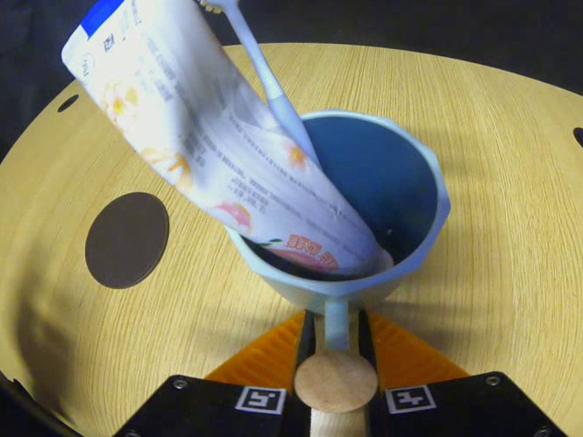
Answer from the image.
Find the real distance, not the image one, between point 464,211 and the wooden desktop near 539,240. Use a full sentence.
In the real scene, point 464,211 and the wooden desktop near 539,240 are separated by 7.3 cm, point to point.
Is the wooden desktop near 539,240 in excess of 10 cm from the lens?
Yep
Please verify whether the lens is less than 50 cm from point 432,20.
Yep
